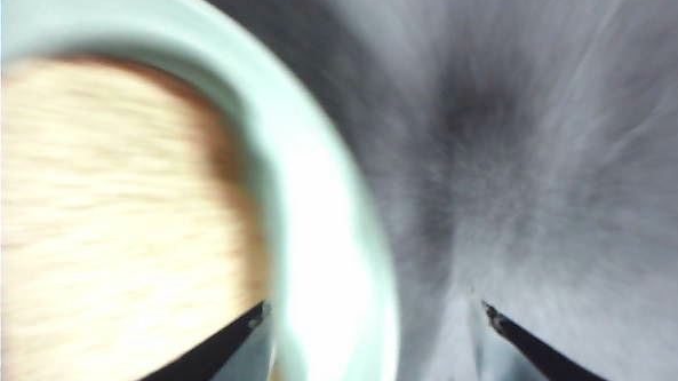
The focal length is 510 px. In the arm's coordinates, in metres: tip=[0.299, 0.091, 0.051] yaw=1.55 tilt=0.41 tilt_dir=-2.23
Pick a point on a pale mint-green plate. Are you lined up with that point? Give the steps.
Pale mint-green plate: pixel (72, 1)
Going straight down, the gripper lands at: (394, 295)
Offset right in the picture ≈ -0.104 m
Offset up in the picture ≈ 0.086 m
Picture right, in the arm's axes = (cos(yaw), sin(yaw)) = (cos(1.55), sin(1.55)) = (0.021, 1.000)
Picture up, in the arm's axes = (-sin(yaw), cos(yaw)) = (-1.000, 0.021)
Move = offset right × picture right + offset up × picture up = -0.104 × (0.021, 1.000) + 0.086 × (-1.000, 0.021) = (-0.088, -0.102) m
Goal = tip + move = (0.299, 0.091) + (-0.088, -0.102) = (0.211, -0.011) m
Length of the move = √((-0.088)² + (-0.102)²) = 0.135 m
Lined up (within 0.02 m)? 0.135 ≥ 0.02, so no
